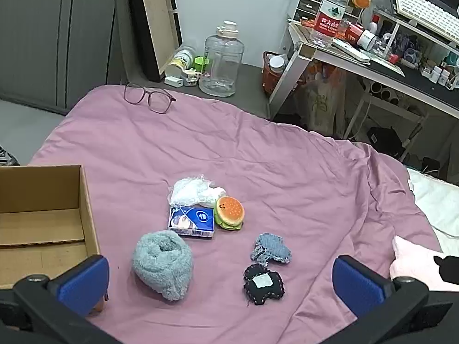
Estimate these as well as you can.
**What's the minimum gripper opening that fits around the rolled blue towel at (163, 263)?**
3.5 inches

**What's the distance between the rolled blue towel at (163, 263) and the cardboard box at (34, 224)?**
8.9 inches

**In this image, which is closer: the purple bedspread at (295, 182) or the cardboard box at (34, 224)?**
the cardboard box

